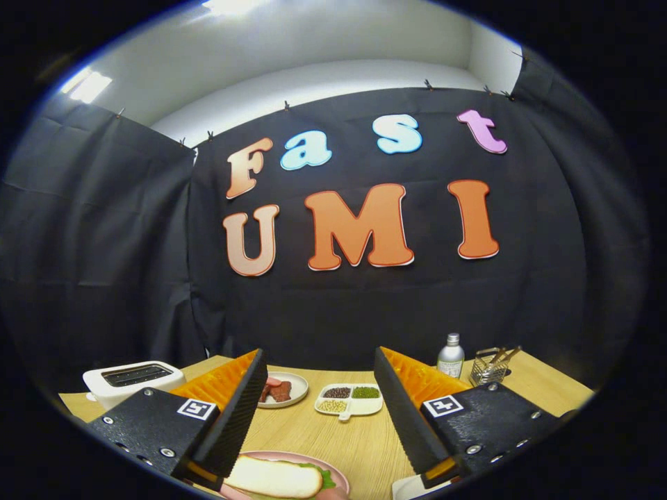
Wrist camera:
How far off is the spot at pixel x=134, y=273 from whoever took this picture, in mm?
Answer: Relative to the camera, the spot at pixel x=134, y=273 sits at a depth of 756 mm.
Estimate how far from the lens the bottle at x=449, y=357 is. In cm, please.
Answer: The estimated depth of the bottle at x=449, y=357 from the camera is 38.2 cm.
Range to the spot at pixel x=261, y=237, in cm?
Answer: Looking through the camera, the spot at pixel x=261, y=237 is about 92.2 cm away.
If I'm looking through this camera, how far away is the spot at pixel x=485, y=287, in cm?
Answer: From where the picture was taken, the spot at pixel x=485, y=287 is about 61.1 cm away.
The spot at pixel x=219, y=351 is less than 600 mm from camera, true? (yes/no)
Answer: No.
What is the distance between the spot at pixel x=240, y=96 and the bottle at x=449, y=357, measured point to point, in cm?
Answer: The distance separating the spot at pixel x=240, y=96 and the bottle at x=449, y=357 is roughly 203.7 cm.
